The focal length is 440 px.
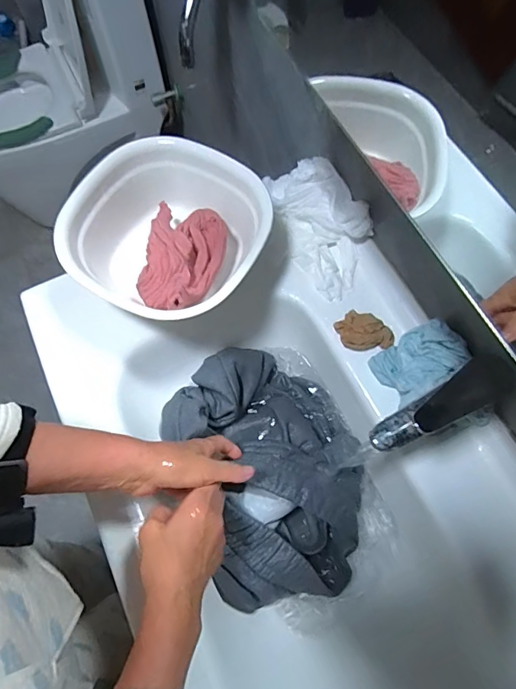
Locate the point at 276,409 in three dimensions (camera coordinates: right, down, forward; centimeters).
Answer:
(2.7, 9.3, 62.2)

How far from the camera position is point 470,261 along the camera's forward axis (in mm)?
639

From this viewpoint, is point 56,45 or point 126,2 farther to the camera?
point 56,45

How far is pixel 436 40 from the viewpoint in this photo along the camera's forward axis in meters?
1.469

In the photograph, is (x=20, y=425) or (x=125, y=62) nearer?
(x=20, y=425)

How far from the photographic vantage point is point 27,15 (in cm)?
135.3

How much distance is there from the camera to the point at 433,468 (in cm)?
52.4

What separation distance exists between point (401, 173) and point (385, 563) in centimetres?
50.8

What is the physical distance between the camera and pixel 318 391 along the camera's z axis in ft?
2.085

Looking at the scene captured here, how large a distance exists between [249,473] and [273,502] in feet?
0.262

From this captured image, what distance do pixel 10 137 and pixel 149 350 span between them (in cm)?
100.1

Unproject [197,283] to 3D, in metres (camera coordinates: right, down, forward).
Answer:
(-0.076, -0.076, 0.552)

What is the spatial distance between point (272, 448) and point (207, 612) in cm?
20.1

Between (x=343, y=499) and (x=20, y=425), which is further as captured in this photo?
(x=343, y=499)

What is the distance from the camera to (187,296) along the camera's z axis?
20.87 inches

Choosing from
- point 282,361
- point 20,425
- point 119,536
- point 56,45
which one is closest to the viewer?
point 20,425

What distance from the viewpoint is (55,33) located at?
1296 millimetres

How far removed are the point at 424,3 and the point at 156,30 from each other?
102.0 cm

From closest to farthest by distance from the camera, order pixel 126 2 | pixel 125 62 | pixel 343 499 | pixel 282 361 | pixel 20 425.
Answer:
pixel 20 425 → pixel 343 499 → pixel 282 361 → pixel 126 2 → pixel 125 62

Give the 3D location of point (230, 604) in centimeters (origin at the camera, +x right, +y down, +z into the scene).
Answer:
(-3.3, 30.6, 51.6)

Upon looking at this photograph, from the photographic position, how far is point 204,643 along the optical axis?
1.602ft

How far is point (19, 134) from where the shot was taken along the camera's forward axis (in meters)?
1.215

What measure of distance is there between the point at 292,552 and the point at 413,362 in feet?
0.879
